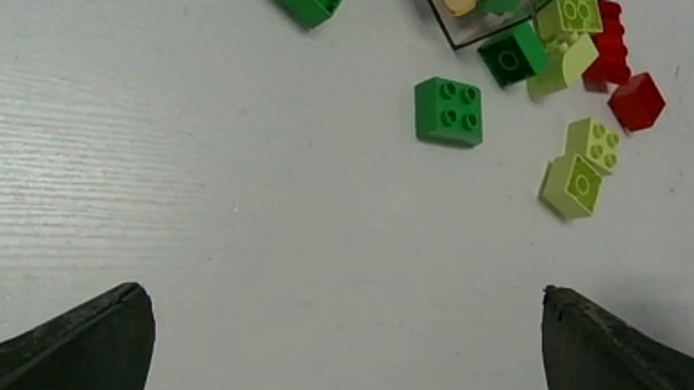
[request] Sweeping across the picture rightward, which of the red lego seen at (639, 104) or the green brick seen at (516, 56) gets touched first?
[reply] The green brick
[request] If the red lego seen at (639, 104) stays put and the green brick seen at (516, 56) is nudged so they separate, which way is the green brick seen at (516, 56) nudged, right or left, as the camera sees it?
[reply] Left
